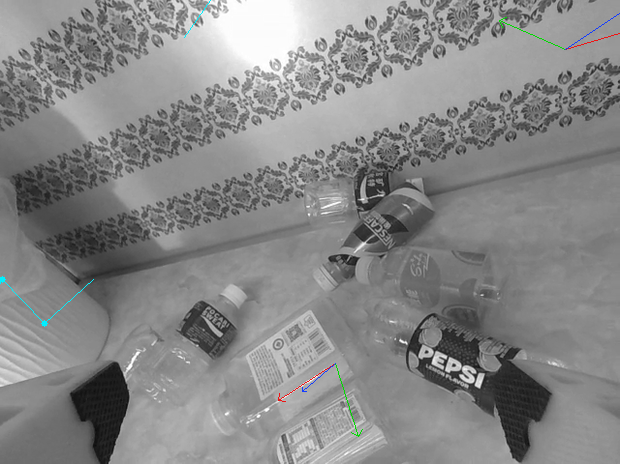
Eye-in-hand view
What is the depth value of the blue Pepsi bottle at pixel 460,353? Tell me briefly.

That's 29.7 cm.

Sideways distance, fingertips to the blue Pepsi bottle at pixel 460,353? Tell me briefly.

It comes to 11.8 cm to the right.

